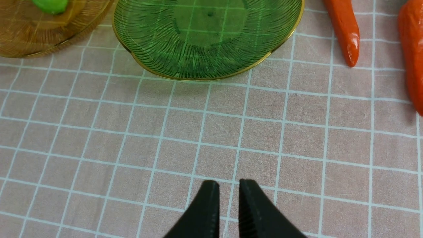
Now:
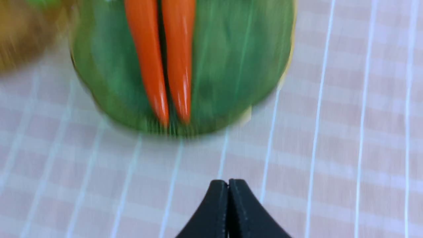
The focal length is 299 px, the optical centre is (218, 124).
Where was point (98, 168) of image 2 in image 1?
[140, 117]
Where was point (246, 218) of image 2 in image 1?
on the gripper
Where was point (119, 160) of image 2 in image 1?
[158, 109]
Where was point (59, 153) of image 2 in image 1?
[107, 108]
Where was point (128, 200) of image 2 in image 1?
[167, 141]
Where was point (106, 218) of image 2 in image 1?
[149, 157]
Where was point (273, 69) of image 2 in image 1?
[287, 19]
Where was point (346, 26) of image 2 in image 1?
out of view
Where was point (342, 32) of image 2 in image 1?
out of view
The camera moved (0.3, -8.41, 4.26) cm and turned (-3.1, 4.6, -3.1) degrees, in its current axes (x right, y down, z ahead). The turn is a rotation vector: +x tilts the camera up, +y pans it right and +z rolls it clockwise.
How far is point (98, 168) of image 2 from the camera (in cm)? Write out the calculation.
In image 1: (140, 117)
Lens distortion: small
Without the rotation = (140, 117) rotated by (3.1, -4.6, 3.1) degrees = (114, 95)
Parallax in y = 95 − 168 = -73 px
Pixels from centre = 95 − 124 = -29 px
Depth = (focal length × move down − pixels from centre × move ahead) / parallax = (299 × (-8.41) − (-29) × 4.26) / (-73) = (-2514.59 − (-123.54)) / (-73) = -2391.05 / (-73) = 32.8 cm
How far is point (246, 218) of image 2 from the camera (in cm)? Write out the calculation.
In image 1: it moves with the camera, so can't triangulate
Depth ≈ 8.6 cm
